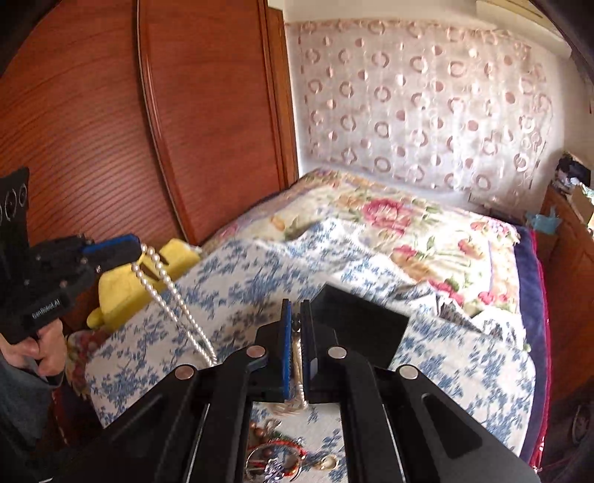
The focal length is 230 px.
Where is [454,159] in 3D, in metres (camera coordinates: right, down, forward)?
(1.304, -0.745, 1.433)

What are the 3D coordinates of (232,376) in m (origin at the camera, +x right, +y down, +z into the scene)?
(-0.021, 0.041, 0.065)

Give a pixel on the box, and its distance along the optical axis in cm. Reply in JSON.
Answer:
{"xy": [364, 327], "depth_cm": 30.2}

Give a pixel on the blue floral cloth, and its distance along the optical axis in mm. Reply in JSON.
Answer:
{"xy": [464, 372], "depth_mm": 222}

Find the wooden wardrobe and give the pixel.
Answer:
(111, 111)

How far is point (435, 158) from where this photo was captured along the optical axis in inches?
60.58

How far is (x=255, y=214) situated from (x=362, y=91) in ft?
4.88

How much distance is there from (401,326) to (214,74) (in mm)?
1116

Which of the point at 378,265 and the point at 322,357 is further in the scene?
the point at 378,265

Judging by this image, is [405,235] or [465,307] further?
[405,235]

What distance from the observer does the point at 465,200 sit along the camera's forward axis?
1555 millimetres

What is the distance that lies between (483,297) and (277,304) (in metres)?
0.75

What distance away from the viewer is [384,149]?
5.802ft

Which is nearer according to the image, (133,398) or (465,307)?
(133,398)

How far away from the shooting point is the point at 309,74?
1666 mm

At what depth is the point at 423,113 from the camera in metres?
1.38

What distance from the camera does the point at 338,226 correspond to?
3.186 ft

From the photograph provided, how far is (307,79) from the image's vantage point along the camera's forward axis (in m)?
1.72

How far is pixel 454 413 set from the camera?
43mm

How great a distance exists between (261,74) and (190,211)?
0.82 m
